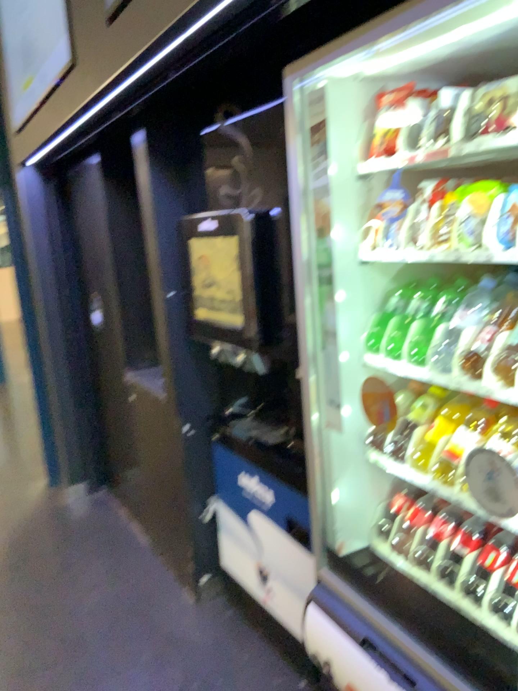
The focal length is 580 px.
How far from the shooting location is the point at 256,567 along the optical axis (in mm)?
1952

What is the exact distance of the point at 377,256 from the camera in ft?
4.61

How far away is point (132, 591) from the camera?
2.47 metres

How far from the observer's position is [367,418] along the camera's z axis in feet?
4.36

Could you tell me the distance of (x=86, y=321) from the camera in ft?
9.63

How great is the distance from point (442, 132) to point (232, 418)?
1.32m

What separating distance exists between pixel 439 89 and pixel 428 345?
577 millimetres

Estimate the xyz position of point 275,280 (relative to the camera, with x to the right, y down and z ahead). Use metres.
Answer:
(0.05, -0.16, 1.62)

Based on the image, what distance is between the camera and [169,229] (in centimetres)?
206

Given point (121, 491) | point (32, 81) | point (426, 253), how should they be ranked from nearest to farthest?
point (426, 253) < point (32, 81) < point (121, 491)

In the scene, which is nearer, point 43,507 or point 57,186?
point 57,186

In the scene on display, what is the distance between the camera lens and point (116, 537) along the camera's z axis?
9.66ft

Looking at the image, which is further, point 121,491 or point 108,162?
point 121,491

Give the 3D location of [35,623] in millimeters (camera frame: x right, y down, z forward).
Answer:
(-891, 1142, 2322)

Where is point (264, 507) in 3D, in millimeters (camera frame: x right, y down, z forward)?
(21, 535, 1831)

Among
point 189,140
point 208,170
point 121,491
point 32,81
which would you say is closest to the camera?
point 208,170

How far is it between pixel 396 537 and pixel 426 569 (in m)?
0.11

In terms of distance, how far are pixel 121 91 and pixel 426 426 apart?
1212mm

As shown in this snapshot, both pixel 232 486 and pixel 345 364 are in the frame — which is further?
pixel 232 486

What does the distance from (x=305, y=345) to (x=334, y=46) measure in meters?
0.67

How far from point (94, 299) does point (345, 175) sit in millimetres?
1672

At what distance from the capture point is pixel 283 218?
4.67 feet

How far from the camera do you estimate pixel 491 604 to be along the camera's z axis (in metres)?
1.30
